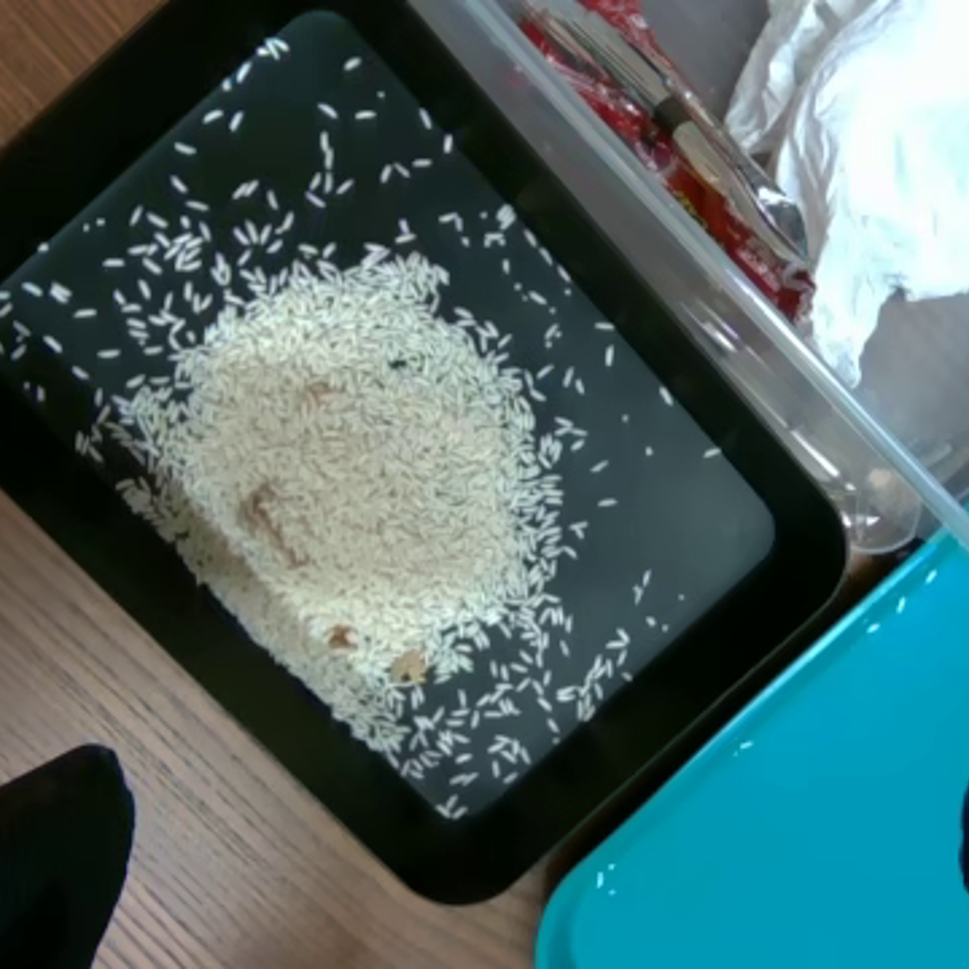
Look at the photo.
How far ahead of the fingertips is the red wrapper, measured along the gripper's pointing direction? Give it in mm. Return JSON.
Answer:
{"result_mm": 203}
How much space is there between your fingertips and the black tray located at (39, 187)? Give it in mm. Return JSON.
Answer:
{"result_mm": 270}
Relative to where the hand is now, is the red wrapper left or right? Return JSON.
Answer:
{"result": "right"}
